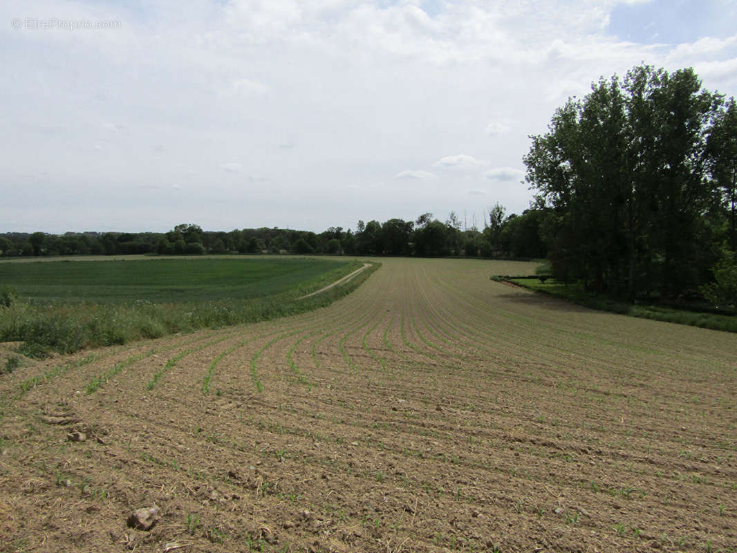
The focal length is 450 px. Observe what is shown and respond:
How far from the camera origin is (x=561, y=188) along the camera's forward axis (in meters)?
39.7

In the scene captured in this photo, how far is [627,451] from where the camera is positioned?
6.14 m

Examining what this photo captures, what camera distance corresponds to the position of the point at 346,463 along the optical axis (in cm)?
551

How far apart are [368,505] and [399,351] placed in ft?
28.8

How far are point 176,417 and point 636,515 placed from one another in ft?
20.3

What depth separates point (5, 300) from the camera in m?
17.9

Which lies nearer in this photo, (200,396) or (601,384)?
(200,396)

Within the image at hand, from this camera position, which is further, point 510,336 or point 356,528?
point 510,336

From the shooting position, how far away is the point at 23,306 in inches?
583

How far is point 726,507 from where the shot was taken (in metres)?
4.76

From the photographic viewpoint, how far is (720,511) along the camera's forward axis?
4680mm

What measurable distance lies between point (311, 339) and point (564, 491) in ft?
36.9

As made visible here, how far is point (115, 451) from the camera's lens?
18.8 feet

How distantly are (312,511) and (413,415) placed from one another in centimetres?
322

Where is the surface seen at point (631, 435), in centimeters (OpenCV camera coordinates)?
(395, 238, 678)

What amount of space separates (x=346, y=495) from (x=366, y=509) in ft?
1.05

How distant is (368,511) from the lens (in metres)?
4.48

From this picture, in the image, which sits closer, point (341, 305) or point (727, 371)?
point (727, 371)

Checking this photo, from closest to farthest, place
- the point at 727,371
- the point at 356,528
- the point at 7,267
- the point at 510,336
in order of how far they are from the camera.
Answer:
the point at 356,528, the point at 727,371, the point at 510,336, the point at 7,267

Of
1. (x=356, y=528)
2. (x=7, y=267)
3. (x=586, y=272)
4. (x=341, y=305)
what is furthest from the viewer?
(x=7, y=267)

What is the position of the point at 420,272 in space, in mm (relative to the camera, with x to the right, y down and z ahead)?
(7930, -683, 68562)

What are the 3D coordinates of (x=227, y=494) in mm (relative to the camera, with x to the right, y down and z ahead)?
(-1481, 2285, 4727)

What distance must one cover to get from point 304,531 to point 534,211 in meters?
45.0
